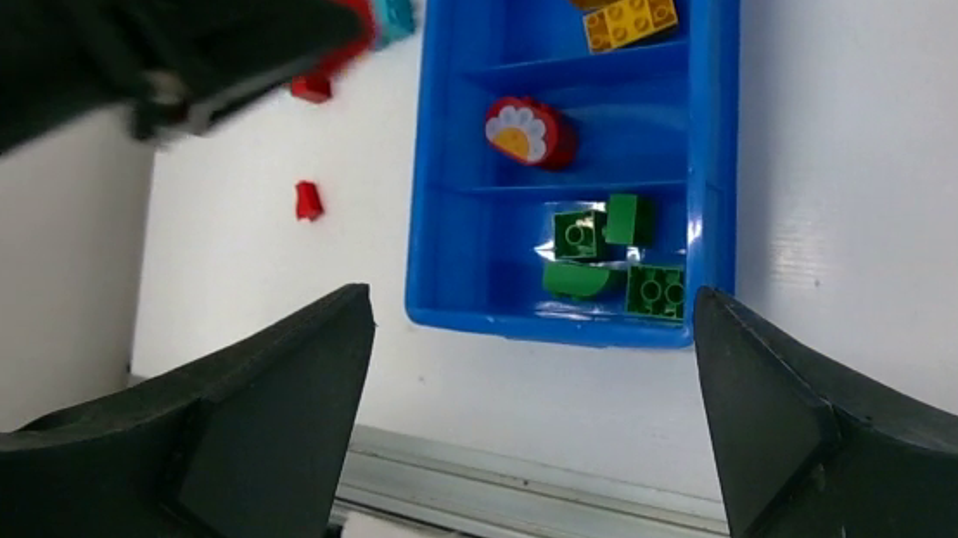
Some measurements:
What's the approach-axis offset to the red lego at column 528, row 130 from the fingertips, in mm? approximately 263 millimetres
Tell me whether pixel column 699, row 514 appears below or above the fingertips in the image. below
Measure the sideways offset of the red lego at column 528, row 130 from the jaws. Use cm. 1.5 centimetres left
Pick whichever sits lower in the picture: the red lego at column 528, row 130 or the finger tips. the finger tips
